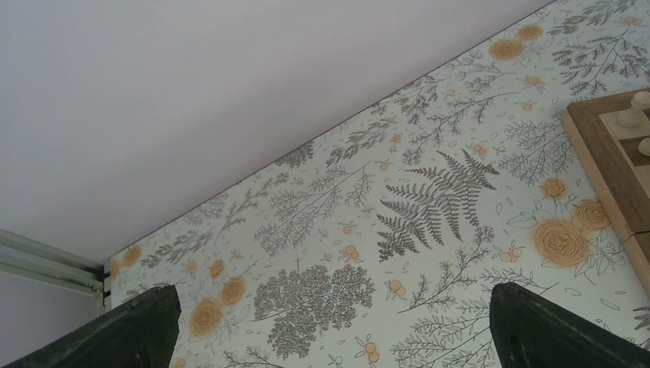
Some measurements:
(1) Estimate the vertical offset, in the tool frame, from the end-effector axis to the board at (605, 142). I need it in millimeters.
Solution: 22 millimeters down.
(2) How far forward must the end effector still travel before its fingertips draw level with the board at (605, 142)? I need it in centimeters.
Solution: 22.3 centimeters.
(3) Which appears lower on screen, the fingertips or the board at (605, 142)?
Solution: The fingertips.
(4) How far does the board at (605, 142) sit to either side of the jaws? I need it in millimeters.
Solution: 254 millimeters right.
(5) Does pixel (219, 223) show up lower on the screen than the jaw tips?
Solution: No.
